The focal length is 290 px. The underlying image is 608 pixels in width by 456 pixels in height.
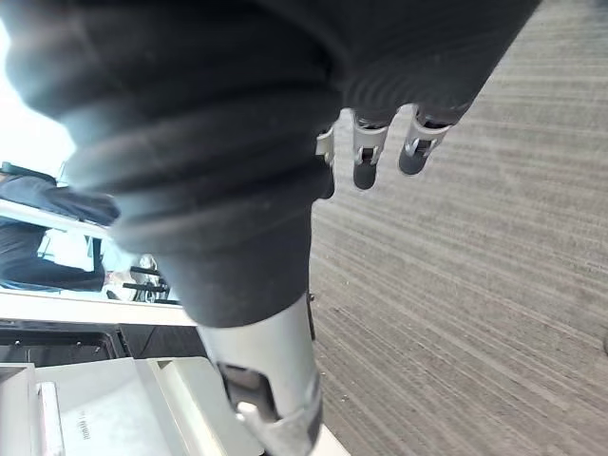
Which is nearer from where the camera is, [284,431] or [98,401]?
[284,431]

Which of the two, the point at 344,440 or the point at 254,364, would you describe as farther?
the point at 344,440

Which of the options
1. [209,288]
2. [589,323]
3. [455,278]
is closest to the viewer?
[209,288]

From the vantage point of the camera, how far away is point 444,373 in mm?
522

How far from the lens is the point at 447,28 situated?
2.39 inches

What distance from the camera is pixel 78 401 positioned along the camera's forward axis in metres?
0.49

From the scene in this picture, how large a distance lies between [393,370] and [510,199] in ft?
1.28

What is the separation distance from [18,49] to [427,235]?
0.63m

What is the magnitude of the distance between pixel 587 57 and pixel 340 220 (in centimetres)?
54.0

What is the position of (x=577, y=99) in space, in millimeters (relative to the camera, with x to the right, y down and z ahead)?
(478, -240, 475)

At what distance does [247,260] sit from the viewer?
2.38 inches

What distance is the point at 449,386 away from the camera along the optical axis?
512mm

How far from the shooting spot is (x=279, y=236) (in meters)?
0.06

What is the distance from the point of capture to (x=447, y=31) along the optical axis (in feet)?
0.20

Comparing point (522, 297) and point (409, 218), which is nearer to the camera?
point (522, 297)

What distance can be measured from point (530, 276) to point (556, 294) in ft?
0.13

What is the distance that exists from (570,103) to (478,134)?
0.466 ft

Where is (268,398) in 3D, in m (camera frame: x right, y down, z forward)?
(-0.007, 0.041, 0.073)

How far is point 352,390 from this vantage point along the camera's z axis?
628 mm

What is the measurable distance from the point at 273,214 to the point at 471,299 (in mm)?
570

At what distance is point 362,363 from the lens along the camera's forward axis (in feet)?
2.05

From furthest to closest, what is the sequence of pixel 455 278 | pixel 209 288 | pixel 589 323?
pixel 455 278 → pixel 589 323 → pixel 209 288

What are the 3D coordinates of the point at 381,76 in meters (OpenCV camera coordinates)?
(0.022, -0.043, 0.074)
